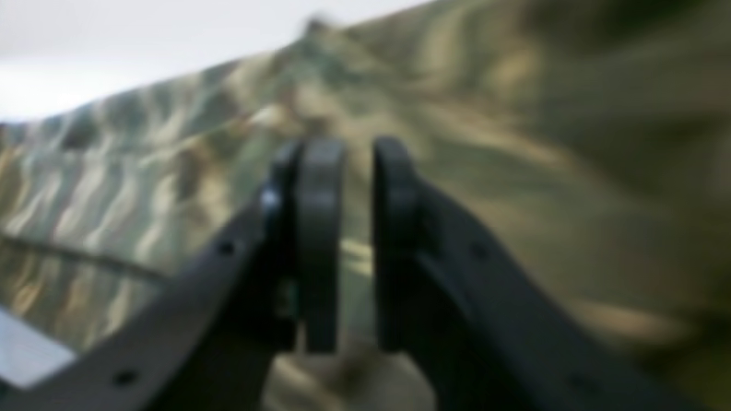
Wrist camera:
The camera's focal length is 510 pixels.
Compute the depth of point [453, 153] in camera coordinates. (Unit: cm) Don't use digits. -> Eighteen centimetres
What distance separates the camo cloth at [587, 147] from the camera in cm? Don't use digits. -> Sixteen centimetres
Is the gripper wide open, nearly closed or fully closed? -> Nearly closed, with a narrow gap
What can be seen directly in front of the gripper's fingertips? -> A camouflage-patterned cloth is in front of the fingertips.
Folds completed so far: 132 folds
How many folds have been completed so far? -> 132 folds
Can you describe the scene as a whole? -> A rumpled cloth with a green and brown camouflage pattern fills most of the view, with a pale surface showing at the upper left and lower left. Two dark gripper fingers reach in from the bottom, close together. The whole picture is blurry.
